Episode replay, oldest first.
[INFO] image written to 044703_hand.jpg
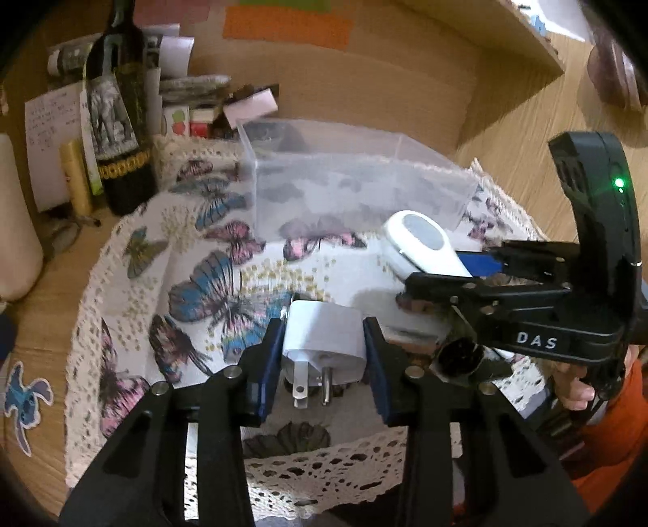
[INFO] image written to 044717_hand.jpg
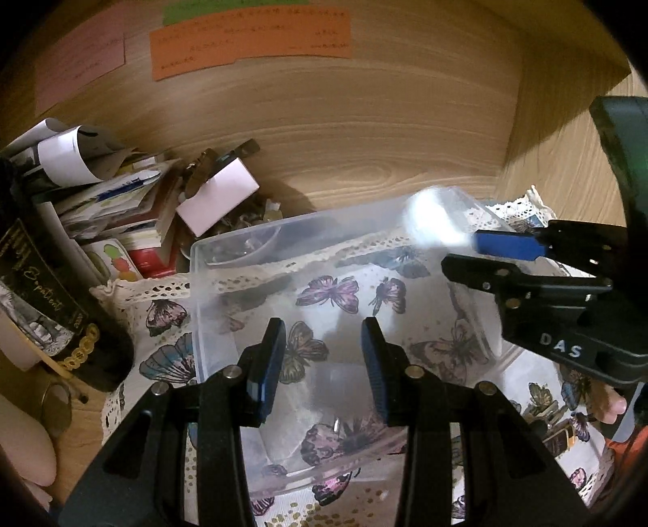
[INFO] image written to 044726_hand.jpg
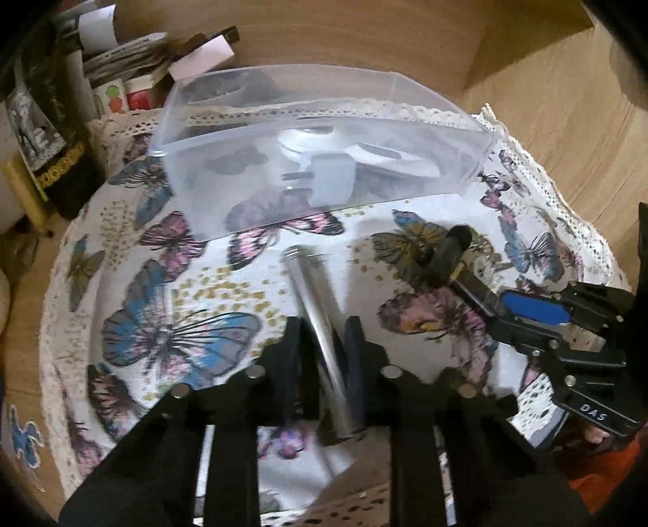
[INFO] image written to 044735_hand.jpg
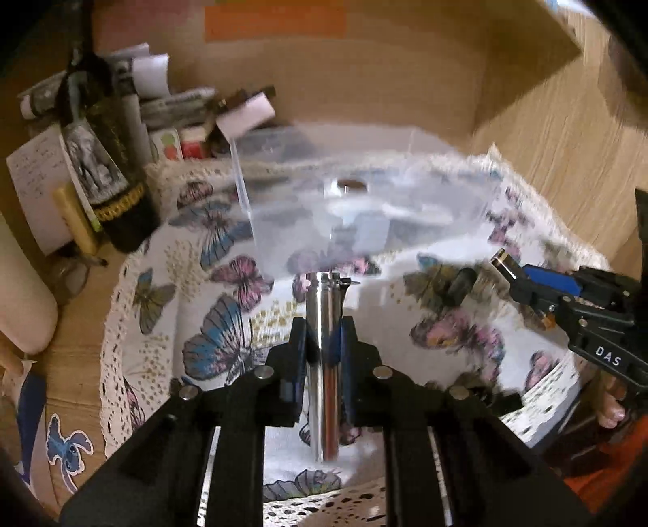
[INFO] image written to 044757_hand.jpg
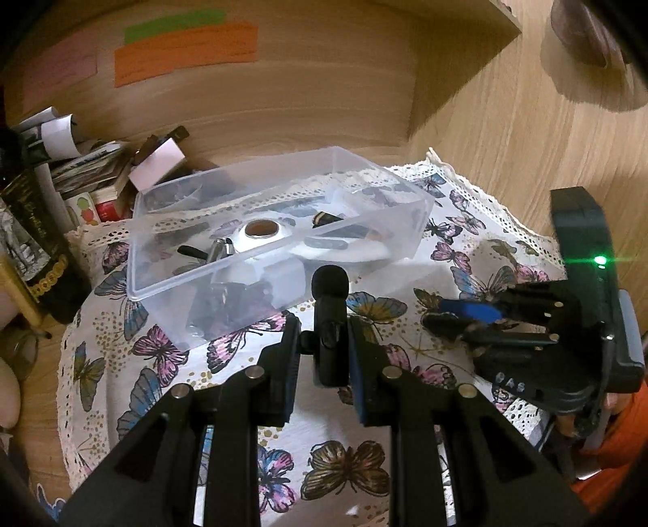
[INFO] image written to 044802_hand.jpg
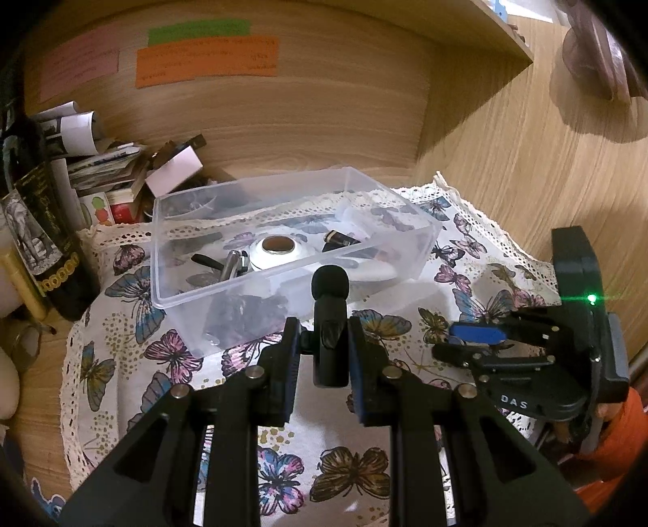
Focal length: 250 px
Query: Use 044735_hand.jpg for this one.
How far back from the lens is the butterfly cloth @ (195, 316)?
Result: 0.167 metres
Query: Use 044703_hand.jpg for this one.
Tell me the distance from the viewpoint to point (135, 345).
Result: 0.107 metres
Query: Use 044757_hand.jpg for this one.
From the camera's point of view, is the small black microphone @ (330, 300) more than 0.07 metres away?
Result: yes
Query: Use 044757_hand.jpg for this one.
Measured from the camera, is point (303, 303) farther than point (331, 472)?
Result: yes
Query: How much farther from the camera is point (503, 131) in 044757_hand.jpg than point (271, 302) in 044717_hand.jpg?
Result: 0.059 metres
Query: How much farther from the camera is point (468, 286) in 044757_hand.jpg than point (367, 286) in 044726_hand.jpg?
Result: 0.090 metres
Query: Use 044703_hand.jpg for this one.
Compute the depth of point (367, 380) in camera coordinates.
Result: 0.131 metres
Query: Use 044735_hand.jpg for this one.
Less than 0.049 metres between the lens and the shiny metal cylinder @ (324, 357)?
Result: no
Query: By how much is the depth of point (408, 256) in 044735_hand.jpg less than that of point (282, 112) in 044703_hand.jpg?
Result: 0.131 metres
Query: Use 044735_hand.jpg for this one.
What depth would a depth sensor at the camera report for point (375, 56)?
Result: 0.295 metres
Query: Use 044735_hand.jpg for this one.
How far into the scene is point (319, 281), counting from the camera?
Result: 0.128 metres
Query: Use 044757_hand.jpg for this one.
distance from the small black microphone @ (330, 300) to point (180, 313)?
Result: 0.097 metres
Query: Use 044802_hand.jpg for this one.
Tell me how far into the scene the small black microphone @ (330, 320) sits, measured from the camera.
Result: 0.110 metres
